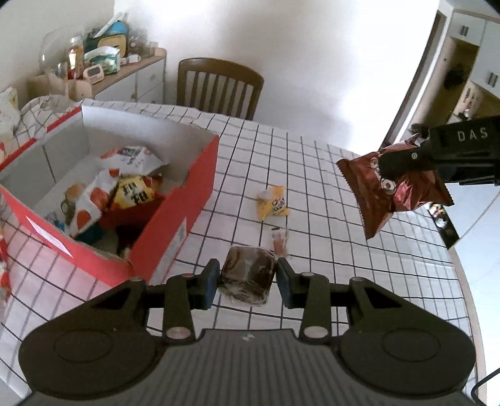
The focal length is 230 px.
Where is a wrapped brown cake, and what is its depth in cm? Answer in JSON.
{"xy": [246, 280], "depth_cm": 12.1}
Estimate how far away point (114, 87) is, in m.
0.625
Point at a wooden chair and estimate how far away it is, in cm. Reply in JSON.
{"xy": [218, 87], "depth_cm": 103.2}
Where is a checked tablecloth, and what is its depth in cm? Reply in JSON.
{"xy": [328, 249], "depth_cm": 33.5}
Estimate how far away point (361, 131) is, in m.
1.150
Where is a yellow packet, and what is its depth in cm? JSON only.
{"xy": [272, 205], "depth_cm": 34.0}
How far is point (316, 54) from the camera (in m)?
0.892
